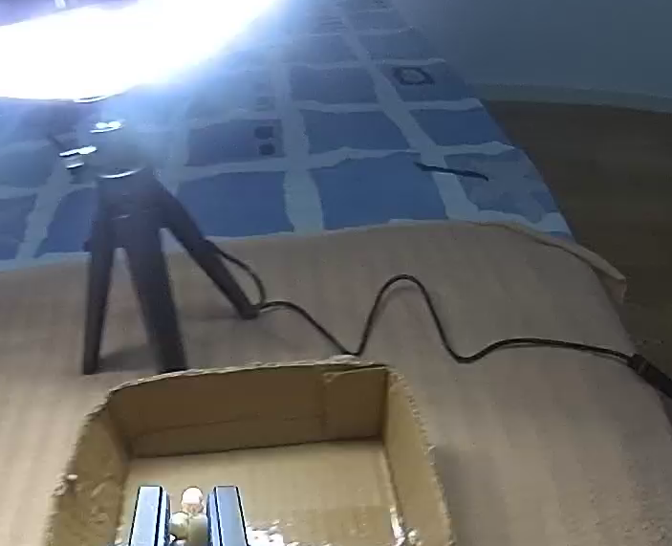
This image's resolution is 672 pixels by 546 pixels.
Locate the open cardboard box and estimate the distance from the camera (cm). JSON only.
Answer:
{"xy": [419, 470], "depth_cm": 26.9}

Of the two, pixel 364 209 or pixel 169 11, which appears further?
pixel 364 209

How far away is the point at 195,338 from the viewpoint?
0.412m

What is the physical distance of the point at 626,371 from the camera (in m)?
0.387

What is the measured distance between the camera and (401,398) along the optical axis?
0.296 meters

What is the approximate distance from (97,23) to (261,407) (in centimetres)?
21.4

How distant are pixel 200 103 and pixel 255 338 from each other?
50.2 cm

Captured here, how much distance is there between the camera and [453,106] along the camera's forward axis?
76.7cm

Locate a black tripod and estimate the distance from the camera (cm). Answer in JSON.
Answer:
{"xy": [150, 280], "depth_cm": 30.2}

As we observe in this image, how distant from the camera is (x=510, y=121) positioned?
4.862ft

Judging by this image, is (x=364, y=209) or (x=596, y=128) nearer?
(x=364, y=209)

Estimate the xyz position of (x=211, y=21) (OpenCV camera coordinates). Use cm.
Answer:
(-4.5, -10.5, 22.4)

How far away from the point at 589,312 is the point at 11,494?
1.421 ft

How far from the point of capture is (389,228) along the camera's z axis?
51.0 cm

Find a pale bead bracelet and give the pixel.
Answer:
(190,530)

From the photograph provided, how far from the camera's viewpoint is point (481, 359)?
0.391 metres

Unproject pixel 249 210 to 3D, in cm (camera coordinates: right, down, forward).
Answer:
(-8.2, -6.0, 56.3)

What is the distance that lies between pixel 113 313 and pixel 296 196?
0.745ft

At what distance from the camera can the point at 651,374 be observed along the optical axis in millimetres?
382
